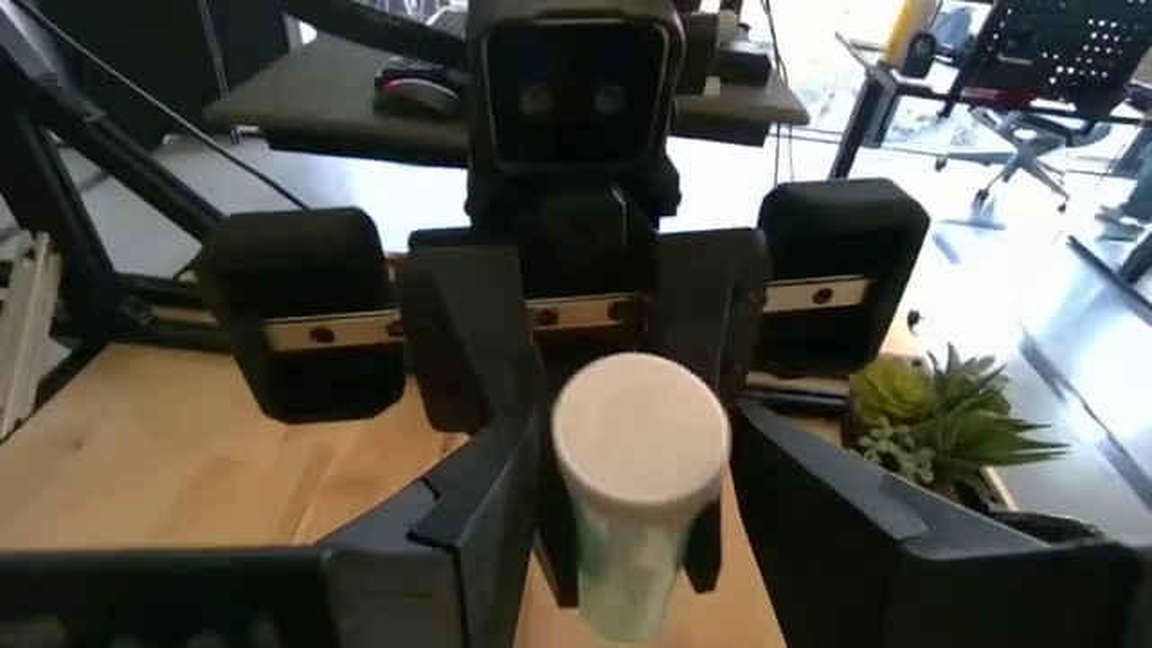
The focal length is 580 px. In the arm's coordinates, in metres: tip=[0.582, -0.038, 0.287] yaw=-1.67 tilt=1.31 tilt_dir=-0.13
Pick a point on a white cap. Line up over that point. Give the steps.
White cap: at (641, 429)
Spot straight below the gripper: below the picture
Gap right in the picture ~ -0.003 m
Gap up in the picture ~ -0.017 m, after correcting for the viewing angle (in raw pixels, the point is above the landing spot)
Picture right, in the arm's axes = (cos(yaw), sin(yaw)) = (cos(-1.67), sin(-1.67)) = (-0.099, -0.995)
Picture up, in the arm's axes = (-sin(yaw), cos(yaw)) = (0.995, -0.099)
Move = gap right * picture right + gap up * picture up = -0.003 * (-0.099, -0.995) + (-0.017) * (0.995, -0.099) = (-0.017, 0.005) m
New position = tip + move = (0.582, -0.038) + (-0.017, 0.005) = (0.565, -0.033) m
Distance to move = sqrt((-0.017)**2 + 0.005**2) = 0.018 m
Lined up before the move (within 0.02 m)? 0.018 < 0.02, so yes
